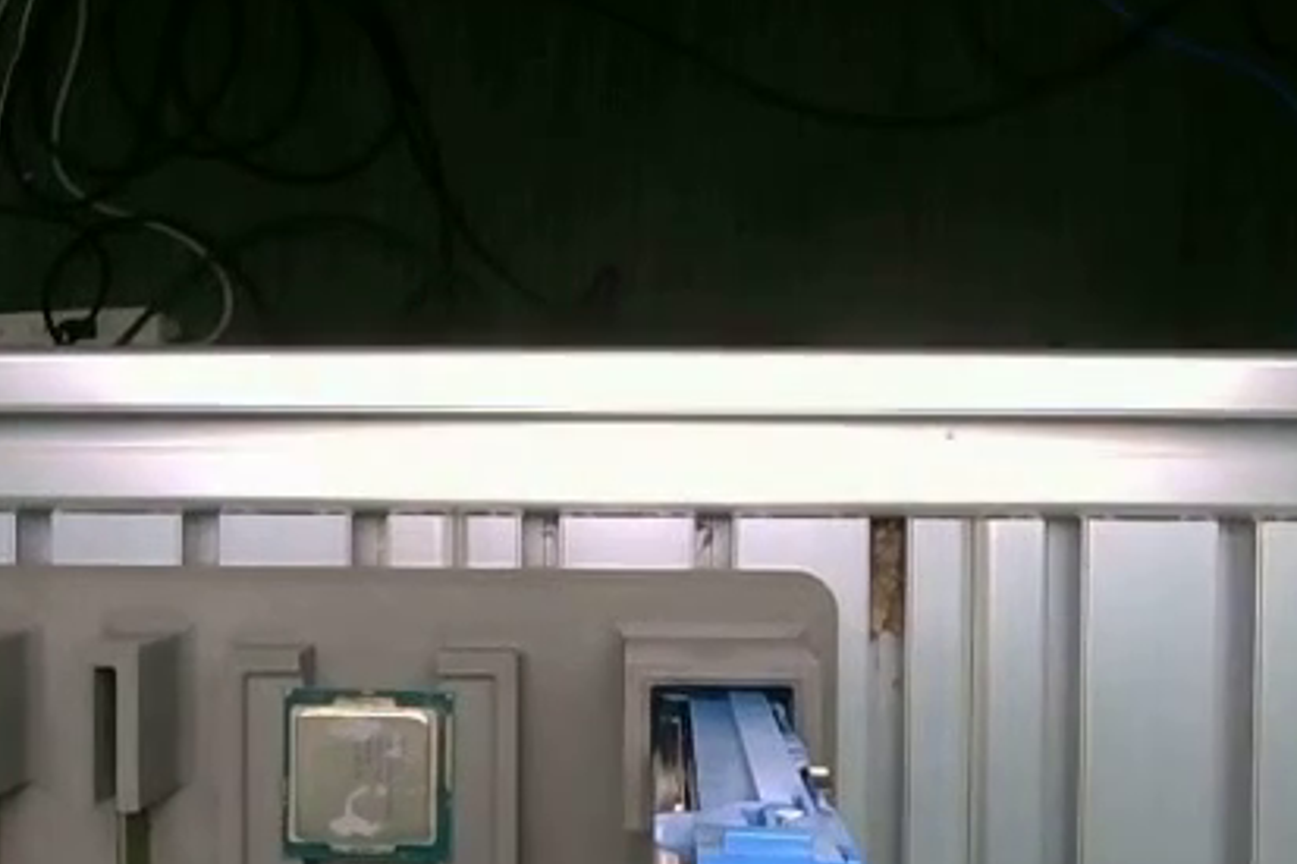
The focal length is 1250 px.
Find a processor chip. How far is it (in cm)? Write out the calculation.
Location: (365, 749)
Edges: (369, 692), (369, 859)
Size in pixels = 859 − 692 = 167 px
Physical size ≈ 3.6 cm
Depth = focal length × physical size ÷ size in pixels = 1250 × 3.6 ÷ 167 = 26.9 cm
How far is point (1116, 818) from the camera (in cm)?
28.6
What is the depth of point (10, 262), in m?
1.146
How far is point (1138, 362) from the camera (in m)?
0.284
